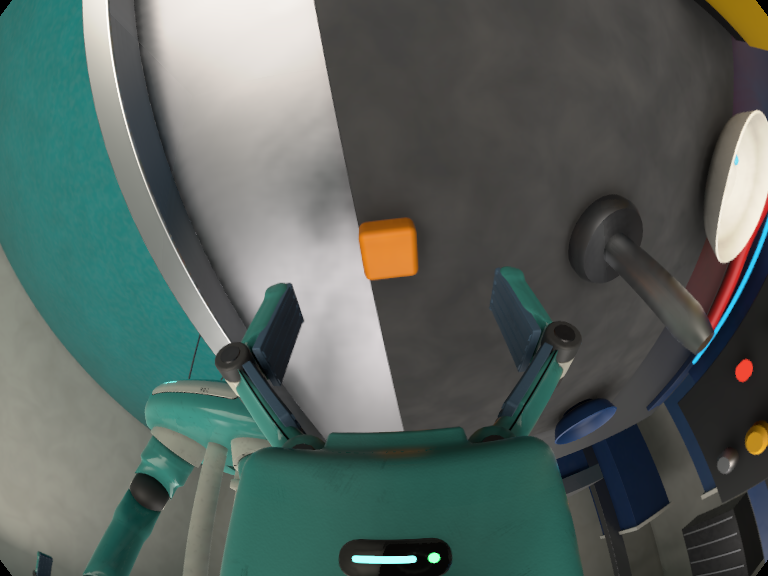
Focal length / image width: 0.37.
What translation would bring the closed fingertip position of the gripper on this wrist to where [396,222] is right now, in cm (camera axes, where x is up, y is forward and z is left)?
(3.7, 0.8, -0.1)

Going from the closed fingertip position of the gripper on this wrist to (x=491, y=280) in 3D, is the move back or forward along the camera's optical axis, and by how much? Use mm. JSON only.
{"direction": "forward", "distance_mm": 45}

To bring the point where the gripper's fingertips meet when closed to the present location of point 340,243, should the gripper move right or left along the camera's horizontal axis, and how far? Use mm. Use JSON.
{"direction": "left", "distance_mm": 31}

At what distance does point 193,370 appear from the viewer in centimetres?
174.0

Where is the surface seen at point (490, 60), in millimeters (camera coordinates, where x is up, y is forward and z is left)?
(111, 100, -52)

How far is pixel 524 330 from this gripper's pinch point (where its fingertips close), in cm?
6.3

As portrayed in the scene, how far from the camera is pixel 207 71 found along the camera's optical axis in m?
0.10

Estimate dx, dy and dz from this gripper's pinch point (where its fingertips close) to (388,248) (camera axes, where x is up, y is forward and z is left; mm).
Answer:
(23, 7, 3)

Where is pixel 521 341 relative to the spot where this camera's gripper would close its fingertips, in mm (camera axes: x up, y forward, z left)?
(-18, -37, -48)

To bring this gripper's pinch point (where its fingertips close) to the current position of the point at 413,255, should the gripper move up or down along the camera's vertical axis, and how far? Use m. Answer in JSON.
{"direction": "up", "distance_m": 0.020}

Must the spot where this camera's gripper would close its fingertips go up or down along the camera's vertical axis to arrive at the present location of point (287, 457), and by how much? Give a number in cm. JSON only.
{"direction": "down", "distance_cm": 3.3}

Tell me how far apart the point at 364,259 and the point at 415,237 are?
0.095ft

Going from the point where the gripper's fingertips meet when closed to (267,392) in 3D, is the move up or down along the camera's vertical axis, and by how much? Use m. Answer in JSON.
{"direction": "down", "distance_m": 0.030}

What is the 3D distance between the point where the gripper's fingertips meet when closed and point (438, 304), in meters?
0.07

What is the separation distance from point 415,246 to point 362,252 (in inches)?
1.08

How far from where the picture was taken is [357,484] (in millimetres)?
45

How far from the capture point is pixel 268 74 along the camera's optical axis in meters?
0.10

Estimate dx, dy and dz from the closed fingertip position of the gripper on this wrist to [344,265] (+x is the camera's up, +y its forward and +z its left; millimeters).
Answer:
(17, 40, 30)

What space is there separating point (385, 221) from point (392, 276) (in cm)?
3.0

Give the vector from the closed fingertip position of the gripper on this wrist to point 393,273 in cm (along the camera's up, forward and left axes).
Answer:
(1.1, 1.6, 0.0)
